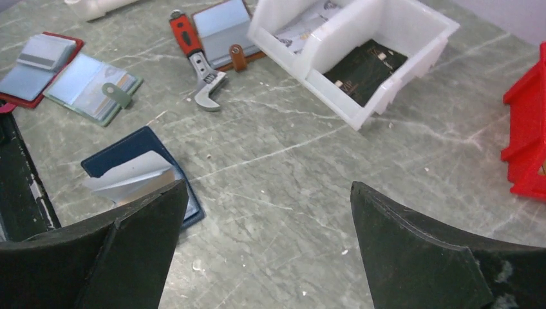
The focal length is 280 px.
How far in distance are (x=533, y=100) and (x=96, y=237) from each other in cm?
44.6

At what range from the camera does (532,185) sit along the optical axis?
0.30 metres

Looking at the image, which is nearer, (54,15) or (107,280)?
(107,280)

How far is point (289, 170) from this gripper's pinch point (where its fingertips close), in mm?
239

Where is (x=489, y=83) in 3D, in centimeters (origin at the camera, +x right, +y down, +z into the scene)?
(30.9, -10.2, 40.5)

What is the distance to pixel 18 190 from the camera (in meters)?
0.42

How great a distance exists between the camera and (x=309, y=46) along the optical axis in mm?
383

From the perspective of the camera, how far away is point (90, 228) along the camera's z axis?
0.273ft

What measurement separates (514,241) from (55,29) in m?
0.85

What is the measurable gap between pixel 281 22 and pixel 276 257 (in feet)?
1.22

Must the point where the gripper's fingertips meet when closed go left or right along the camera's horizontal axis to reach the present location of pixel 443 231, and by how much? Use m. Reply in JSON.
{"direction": "right", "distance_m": 0.054}

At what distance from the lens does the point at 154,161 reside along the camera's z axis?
34.8cm

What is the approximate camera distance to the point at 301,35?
46.6 cm

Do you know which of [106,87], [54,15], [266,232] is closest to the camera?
[266,232]

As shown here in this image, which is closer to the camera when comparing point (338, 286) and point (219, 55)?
point (338, 286)

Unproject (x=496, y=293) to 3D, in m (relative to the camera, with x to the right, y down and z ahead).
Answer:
(0.043, 0.027, 0.054)

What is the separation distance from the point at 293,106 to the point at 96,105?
12.77 inches

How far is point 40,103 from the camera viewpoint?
1.617 ft

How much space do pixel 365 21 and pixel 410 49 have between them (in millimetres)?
84

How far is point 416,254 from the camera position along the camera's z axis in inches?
3.10

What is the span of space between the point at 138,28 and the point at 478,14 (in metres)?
0.61

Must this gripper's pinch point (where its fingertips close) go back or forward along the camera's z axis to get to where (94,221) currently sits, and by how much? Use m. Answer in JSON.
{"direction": "back", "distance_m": 0.058}

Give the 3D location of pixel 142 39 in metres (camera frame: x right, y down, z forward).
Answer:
(-0.257, -0.216, 0.527)

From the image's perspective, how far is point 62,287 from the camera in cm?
6.4

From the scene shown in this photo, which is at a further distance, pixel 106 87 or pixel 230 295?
pixel 106 87

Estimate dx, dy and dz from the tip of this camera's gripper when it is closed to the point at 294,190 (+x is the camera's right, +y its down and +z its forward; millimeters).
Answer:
(28, 32, 226)

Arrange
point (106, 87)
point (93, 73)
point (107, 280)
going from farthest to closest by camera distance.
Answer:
1. point (93, 73)
2. point (106, 87)
3. point (107, 280)
